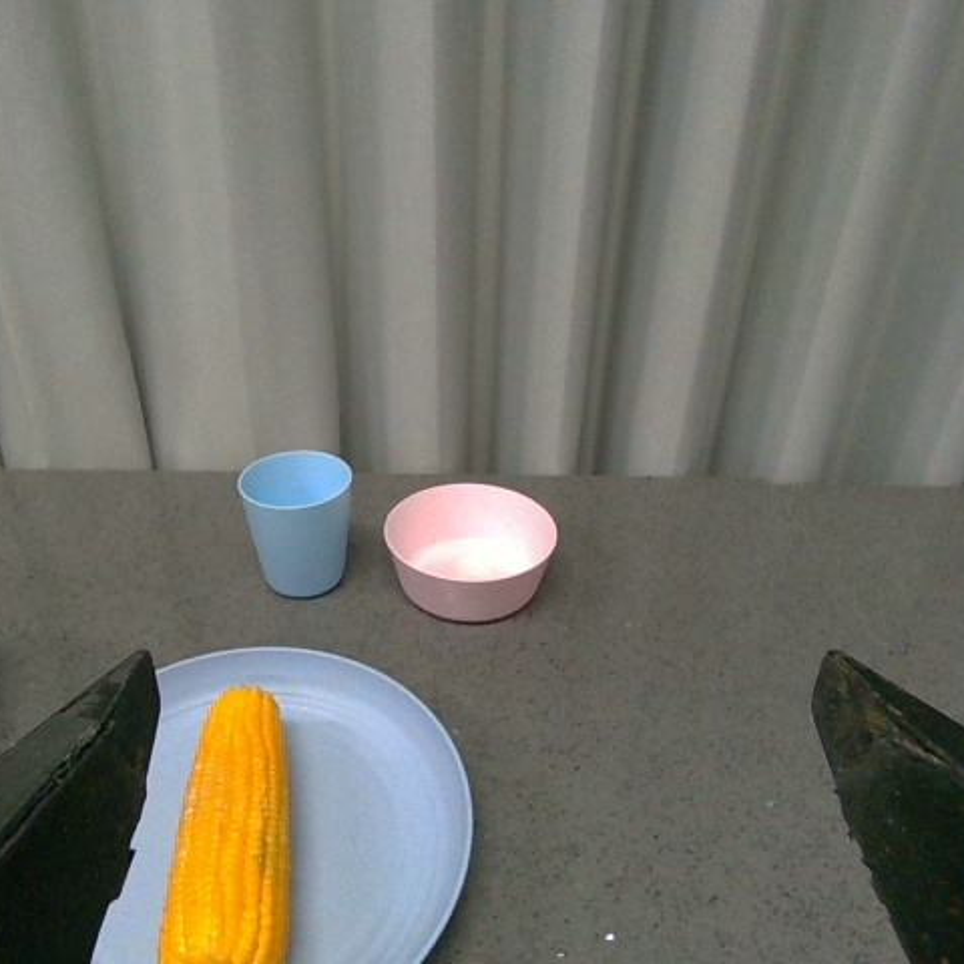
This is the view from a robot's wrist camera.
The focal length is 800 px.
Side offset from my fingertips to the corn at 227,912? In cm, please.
7.8 cm left.
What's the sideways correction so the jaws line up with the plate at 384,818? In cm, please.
1.9 cm left.
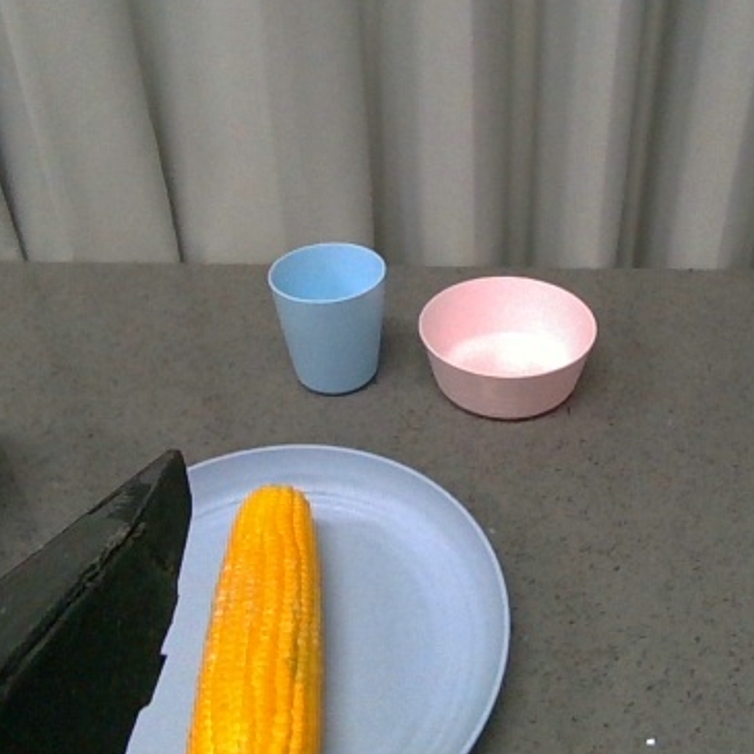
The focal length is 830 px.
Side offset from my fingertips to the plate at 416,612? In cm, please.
2.2 cm left.
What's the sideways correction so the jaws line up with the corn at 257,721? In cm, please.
7.9 cm left.
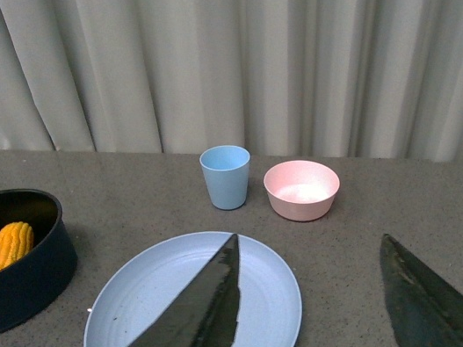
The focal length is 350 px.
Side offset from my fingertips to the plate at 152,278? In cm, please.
15.9 cm left.
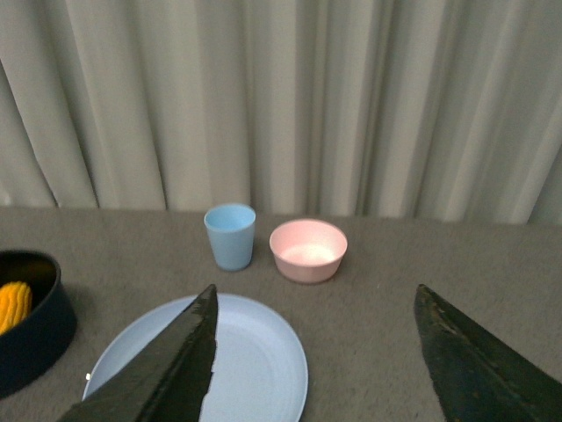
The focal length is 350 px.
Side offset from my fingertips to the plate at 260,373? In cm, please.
3.2 cm left.
